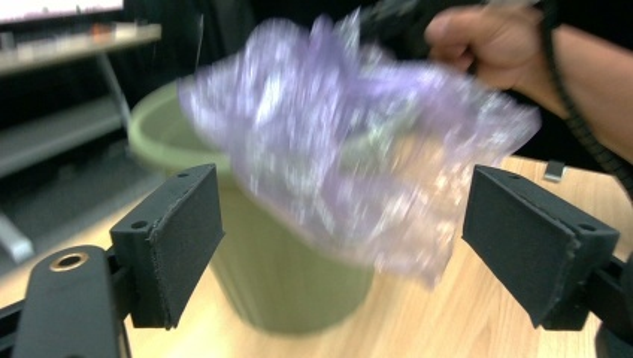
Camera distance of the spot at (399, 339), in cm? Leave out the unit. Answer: 28.5
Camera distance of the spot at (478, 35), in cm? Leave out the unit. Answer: 25.6
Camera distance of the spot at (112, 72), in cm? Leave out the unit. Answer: 178.1
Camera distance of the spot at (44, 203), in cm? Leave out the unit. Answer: 164.4
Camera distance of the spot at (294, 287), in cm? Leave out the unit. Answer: 24.6
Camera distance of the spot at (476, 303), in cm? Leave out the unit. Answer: 31.0
